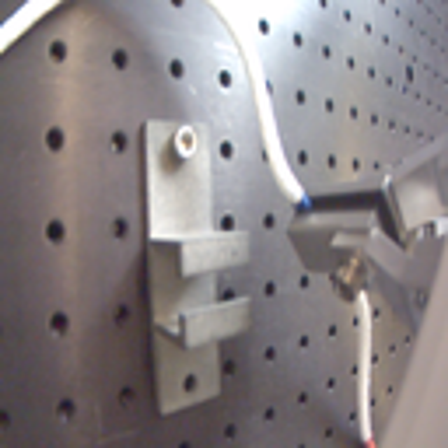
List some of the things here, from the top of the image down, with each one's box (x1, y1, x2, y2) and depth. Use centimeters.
1. metal bracket: [144, 122, 252, 416], 11.9 cm
2. silver hex socket screw: [175, 126, 196, 161], 14.5 cm

